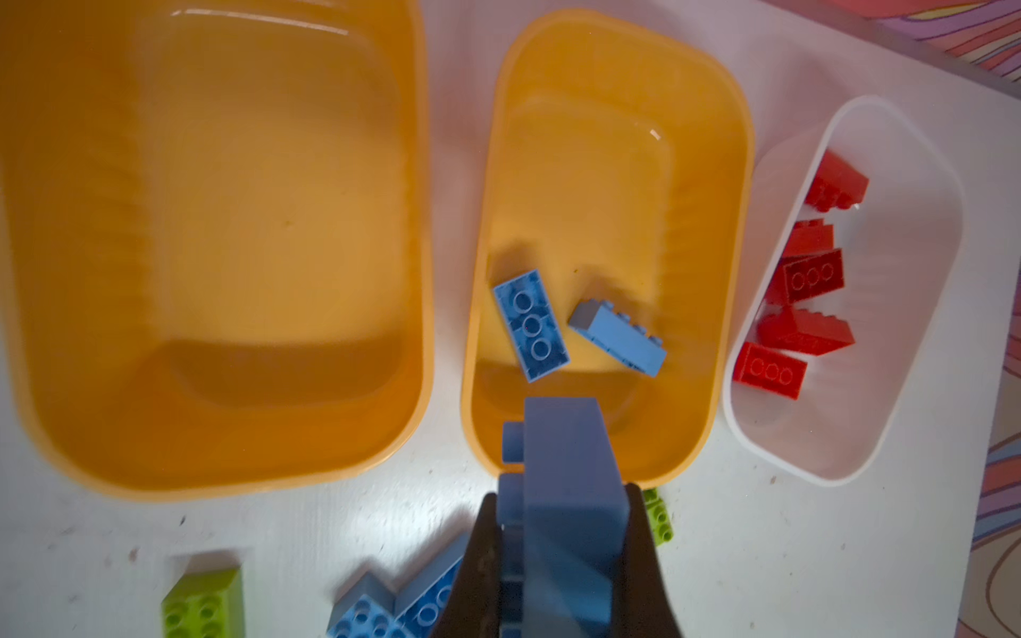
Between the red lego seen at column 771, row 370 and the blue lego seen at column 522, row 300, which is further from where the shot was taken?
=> the red lego
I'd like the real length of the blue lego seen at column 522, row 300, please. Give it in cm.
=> 6 cm
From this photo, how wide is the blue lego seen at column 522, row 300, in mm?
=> 33 mm
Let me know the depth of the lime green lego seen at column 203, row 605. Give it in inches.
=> 8 in
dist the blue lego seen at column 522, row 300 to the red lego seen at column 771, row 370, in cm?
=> 22 cm
